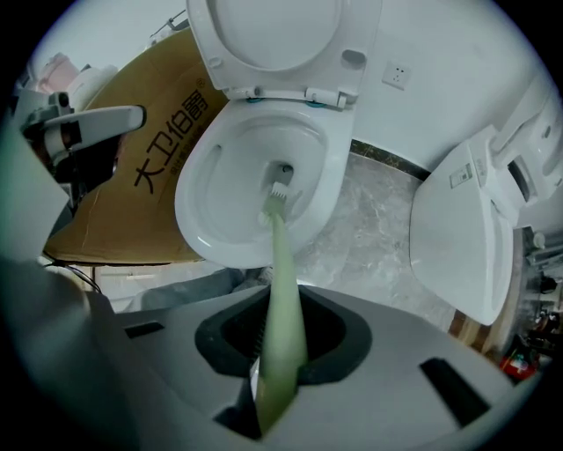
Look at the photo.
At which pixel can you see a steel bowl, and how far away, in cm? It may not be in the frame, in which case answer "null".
null
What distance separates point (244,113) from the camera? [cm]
Around 29.5 centimetres.
